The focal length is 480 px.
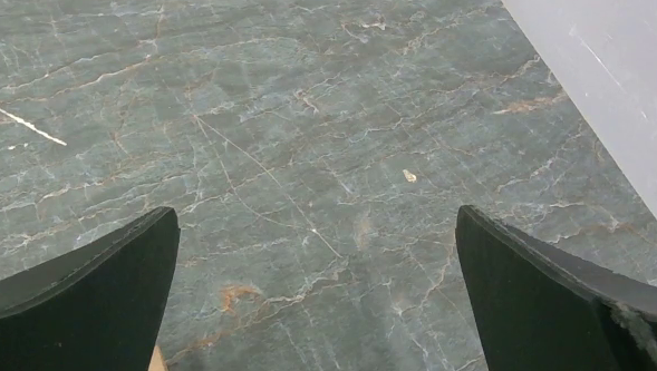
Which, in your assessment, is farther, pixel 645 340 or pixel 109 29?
pixel 109 29

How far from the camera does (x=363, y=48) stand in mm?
359

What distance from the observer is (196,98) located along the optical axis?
304mm

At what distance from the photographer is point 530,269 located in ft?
0.327

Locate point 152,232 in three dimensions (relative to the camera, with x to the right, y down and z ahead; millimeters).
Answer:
(-46, 12, 125)

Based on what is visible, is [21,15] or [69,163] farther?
[21,15]

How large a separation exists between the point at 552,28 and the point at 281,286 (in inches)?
13.36

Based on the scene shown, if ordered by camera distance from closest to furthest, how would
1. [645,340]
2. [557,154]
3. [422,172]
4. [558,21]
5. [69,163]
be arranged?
[645,340], [69,163], [422,172], [557,154], [558,21]

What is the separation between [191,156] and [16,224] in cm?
9.3

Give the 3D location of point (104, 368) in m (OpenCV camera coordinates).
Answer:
(-0.046, 0.038, 0.100)

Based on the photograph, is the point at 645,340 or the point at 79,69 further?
the point at 79,69

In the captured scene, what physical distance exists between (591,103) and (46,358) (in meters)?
0.408

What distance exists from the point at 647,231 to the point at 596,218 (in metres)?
0.032

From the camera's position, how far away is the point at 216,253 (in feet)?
0.799

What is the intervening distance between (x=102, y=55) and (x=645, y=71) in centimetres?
37.7

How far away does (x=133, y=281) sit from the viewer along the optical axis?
114 millimetres

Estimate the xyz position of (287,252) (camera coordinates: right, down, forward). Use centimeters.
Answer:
(-2.1, 3.4, 25.0)

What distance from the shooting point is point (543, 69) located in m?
0.375

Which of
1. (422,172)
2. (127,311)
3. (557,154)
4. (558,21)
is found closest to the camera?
(127,311)

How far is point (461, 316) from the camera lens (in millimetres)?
243

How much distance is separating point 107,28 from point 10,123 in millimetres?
100

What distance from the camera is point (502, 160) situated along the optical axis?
12.24 inches

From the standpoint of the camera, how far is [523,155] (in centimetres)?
31.6
